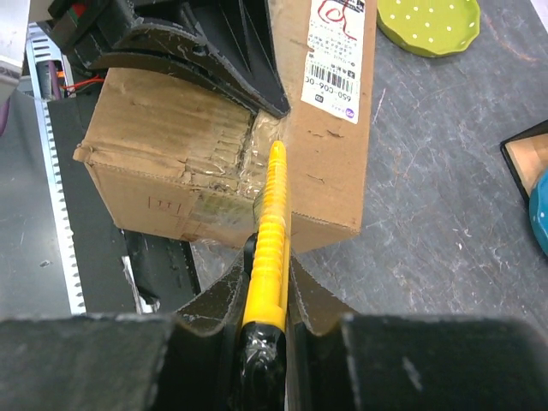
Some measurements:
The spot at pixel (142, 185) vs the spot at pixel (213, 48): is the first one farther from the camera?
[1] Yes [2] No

[1] Yes

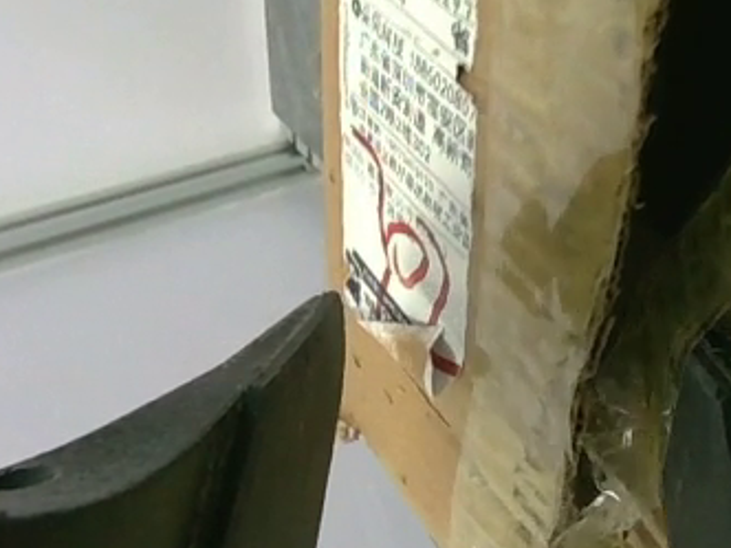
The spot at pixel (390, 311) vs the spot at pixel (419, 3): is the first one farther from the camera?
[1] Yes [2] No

[1] Yes

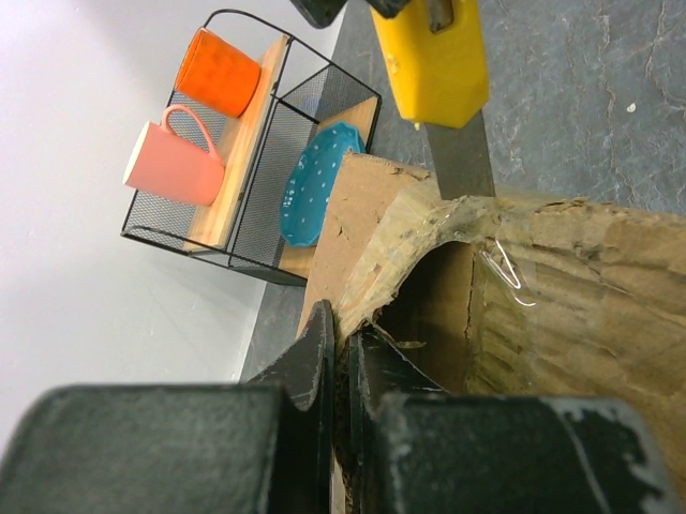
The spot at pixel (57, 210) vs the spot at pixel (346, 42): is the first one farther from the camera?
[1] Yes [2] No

[2] No

